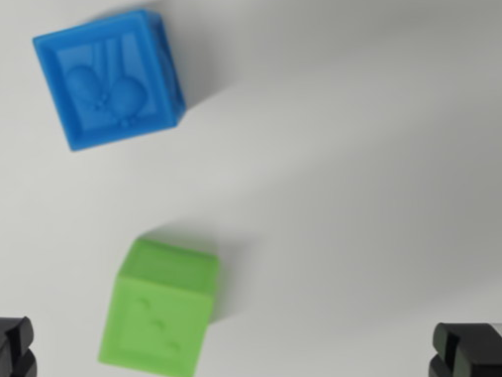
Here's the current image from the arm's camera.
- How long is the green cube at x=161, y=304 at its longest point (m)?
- Physically, the green cube at x=161, y=304 is about 0.07 m in length.
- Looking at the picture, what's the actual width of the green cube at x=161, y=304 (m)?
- For the green cube at x=161, y=304, the width is 0.05 m.
